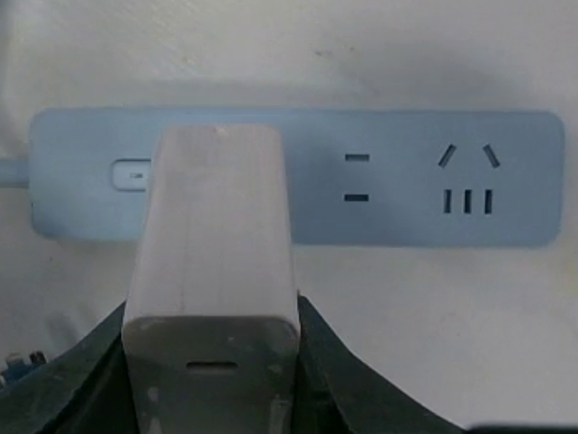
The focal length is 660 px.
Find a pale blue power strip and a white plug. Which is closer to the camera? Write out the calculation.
Pale blue power strip: at (379, 178), depth ≈ 21.0 cm
White plug: at (213, 308), depth ≈ 10.3 cm
Depths: 10.3 < 21.0
Closer: white plug
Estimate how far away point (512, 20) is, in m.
0.21
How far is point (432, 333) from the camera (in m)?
0.26
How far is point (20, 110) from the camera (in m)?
0.24
